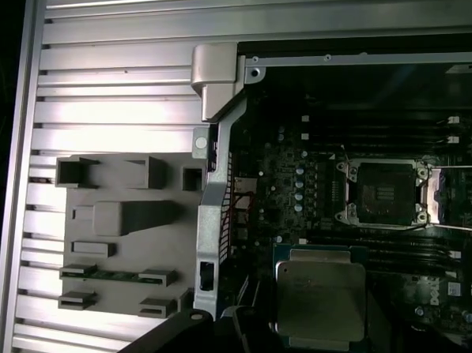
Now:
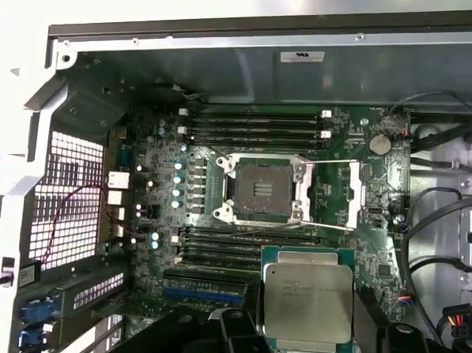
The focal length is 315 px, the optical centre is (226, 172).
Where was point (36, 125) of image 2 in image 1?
[215, 137]
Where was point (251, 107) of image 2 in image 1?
[370, 113]
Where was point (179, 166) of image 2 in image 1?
[300, 171]
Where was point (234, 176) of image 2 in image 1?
[356, 180]
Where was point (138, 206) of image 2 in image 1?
[261, 210]
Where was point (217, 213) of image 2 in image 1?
[340, 216]
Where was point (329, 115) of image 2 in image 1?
[457, 121]
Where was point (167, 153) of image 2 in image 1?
[285, 159]
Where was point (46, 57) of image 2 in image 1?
[235, 72]
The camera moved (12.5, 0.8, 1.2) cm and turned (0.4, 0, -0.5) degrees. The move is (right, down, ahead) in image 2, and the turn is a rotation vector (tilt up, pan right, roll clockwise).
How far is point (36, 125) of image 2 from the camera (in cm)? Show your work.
In image 1: (215, 137)
Lens distortion: small
Without the rotation = (215, 137) rotated by (-0.4, 0, 0.5) degrees = (215, 139)
Shift in x = 215 - 36 = 179 px
Pixels from centre = 215 - 226 = -11 px
Depth = (focal length * move right - pixels from centre * move ahead) / shift = (315 * 12.5 - (-11) * 1.2) / 179 = (3937.5 - (-13.2)) / 179 = 3950.7 / 179 = 22.1 cm
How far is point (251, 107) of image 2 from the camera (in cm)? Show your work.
In image 1: (370, 113)
Lens distortion: small
Without the rotation = (370, 113) rotated by (-0.4, 0, 0.5) degrees = (370, 117)
Shift in x = 370 - 251 = 119 px
Pixels from centre = 370 - 226 = 144 px
Depth = (focal length * move right - pixels from centre * move ahead) / shift = (315 * 12.5 - 144 * 1.2) / 119 = (3937.5 - 172.8) / 119 = 3764.7 / 119 = 31.6 cm
